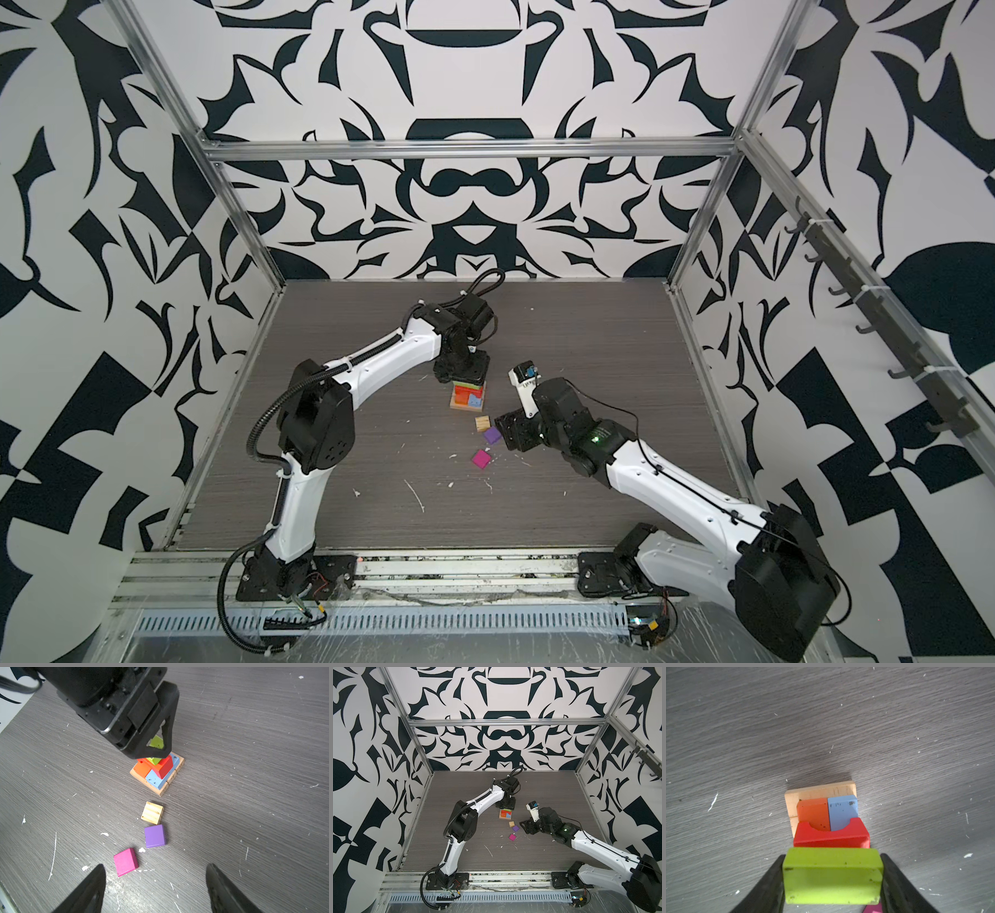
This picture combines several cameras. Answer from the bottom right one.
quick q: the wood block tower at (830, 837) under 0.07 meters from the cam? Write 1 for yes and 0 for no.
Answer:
0
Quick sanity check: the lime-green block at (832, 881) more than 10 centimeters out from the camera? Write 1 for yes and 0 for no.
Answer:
0
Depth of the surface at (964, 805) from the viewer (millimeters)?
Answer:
About 179 millimeters.
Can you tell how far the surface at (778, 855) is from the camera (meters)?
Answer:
About 0.176 meters.
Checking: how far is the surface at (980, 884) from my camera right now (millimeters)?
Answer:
About 215 millimeters.
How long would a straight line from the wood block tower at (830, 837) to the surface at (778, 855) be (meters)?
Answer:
About 0.101 meters.
